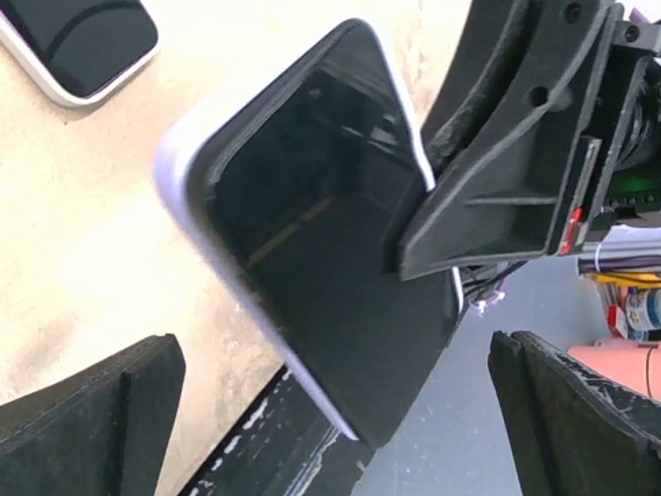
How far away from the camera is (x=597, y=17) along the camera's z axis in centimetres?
19.9

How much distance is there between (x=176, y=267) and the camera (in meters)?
0.34

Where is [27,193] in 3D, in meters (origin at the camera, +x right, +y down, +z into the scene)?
(-0.139, -0.025, 0.280)

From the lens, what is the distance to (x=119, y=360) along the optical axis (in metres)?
0.12

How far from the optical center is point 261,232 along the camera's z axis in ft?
0.48

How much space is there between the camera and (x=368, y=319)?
0.20m

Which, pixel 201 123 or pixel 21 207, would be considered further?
pixel 21 207

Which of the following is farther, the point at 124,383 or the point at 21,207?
the point at 21,207

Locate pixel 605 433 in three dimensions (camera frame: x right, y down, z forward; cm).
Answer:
(4.1, 2.7, 8.4)

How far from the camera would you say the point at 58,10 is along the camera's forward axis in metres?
0.28

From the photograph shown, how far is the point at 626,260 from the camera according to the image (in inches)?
32.05

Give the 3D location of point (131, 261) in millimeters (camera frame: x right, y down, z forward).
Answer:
(-104, 7, 318)

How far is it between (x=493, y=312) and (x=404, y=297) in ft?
1.46

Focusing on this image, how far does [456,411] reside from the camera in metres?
0.55

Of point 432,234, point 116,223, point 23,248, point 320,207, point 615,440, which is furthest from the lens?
point 116,223

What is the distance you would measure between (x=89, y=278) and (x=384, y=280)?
17.2 cm

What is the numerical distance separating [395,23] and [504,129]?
13.89 inches

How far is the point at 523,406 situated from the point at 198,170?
0.288 feet

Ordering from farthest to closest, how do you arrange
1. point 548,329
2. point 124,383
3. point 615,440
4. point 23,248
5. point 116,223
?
point 548,329, point 116,223, point 23,248, point 124,383, point 615,440

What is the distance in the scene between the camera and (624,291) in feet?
3.15

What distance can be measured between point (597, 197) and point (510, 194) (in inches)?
1.64

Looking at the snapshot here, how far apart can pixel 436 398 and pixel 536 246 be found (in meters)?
0.33

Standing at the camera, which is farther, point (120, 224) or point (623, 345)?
point (623, 345)
